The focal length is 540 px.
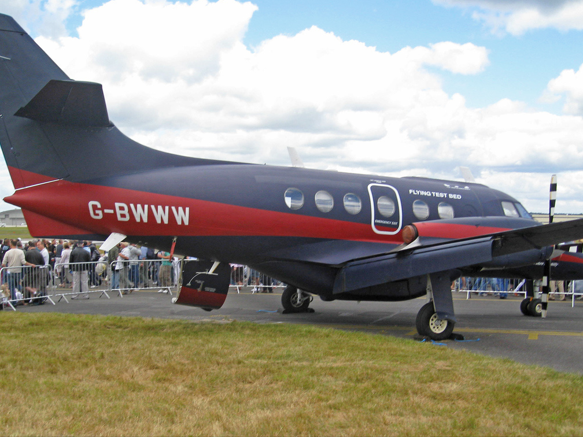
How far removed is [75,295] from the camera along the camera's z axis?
1882 centimetres

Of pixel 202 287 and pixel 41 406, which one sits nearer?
pixel 41 406

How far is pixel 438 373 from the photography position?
7.51 metres

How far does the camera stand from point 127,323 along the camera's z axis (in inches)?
454

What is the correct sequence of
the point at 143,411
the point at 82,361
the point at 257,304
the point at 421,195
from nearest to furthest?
1. the point at 143,411
2. the point at 82,361
3. the point at 421,195
4. the point at 257,304

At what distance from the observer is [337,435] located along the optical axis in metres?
5.10

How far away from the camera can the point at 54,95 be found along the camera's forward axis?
9540 millimetres

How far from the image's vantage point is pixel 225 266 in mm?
11344

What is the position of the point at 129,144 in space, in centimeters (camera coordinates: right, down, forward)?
(-328, -150, 1084)

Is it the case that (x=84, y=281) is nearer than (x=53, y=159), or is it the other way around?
(x=53, y=159)

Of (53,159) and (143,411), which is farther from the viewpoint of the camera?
(53,159)

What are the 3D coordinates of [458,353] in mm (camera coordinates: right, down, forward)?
(2777, 2248, 8983)

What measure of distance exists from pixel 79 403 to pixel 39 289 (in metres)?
12.0

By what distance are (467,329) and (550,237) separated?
2.89 meters

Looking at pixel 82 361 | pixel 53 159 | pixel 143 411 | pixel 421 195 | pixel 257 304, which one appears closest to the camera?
pixel 143 411

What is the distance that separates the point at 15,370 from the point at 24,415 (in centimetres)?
214

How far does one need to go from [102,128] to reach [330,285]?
5661mm

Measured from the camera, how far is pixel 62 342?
932 cm

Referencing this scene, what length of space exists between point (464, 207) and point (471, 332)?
3.29 m

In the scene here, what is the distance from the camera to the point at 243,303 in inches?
654

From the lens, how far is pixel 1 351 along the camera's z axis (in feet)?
27.9

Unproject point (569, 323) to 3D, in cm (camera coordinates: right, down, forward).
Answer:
(672, 253, 1304)

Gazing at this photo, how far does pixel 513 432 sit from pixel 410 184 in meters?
8.39
